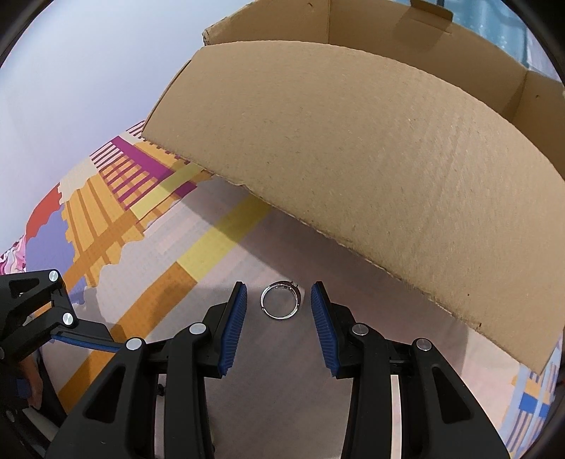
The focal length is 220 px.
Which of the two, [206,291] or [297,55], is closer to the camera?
[297,55]

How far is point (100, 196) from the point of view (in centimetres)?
18.7

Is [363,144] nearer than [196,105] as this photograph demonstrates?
Yes

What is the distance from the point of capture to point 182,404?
0.140ft

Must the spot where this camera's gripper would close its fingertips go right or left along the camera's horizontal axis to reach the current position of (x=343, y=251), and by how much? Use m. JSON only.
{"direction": "right", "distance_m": 0.045}

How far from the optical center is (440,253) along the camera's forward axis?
2.31 inches

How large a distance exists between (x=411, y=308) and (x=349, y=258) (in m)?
0.057

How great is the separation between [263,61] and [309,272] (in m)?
0.132

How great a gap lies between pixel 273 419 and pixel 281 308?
2.64 inches

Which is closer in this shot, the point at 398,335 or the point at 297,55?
the point at 297,55

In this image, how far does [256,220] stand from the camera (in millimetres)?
163

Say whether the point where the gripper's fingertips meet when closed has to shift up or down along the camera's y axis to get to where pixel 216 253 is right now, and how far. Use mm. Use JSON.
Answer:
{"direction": "up", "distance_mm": 25}

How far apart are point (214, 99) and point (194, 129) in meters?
0.021

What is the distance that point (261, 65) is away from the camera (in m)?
0.092

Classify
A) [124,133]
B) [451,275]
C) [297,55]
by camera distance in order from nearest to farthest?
[451,275] → [297,55] → [124,133]

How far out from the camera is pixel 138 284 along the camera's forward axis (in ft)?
0.427

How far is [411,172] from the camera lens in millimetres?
64

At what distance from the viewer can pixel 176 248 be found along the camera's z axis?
0.148m

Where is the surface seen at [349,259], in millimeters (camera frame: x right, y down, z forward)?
(49, 15, 142)

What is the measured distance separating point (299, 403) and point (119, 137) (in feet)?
1.413

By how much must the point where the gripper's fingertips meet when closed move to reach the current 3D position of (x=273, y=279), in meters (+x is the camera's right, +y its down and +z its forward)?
(-0.004, -0.010, 0.005)

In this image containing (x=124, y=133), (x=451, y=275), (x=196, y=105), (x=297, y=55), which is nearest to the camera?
(x=451, y=275)

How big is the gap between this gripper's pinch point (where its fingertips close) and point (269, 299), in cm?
0.6

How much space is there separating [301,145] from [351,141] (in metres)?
0.020

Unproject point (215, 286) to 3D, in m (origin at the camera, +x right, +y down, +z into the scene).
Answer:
(-0.039, 0.031, 0.132)

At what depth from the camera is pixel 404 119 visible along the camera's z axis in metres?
0.064

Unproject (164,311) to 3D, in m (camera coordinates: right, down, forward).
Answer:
(-0.072, 0.048, 0.120)
